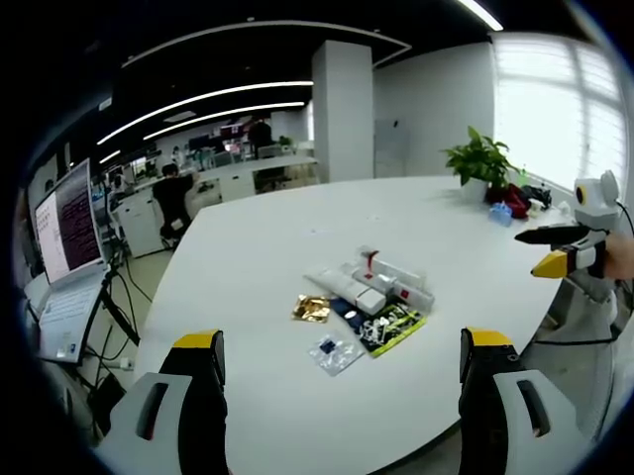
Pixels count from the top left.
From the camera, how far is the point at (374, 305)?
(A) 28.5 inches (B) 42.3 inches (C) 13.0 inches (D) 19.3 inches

(C)

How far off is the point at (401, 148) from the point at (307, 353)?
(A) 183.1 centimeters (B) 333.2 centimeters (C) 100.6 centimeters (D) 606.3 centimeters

(B)

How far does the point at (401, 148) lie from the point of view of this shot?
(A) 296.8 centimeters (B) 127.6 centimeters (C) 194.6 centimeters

(A)

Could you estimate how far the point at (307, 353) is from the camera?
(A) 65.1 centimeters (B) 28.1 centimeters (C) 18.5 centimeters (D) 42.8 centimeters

(B)

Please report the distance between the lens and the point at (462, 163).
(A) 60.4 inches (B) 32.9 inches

(B)

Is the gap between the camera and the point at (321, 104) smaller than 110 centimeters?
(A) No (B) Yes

(A)

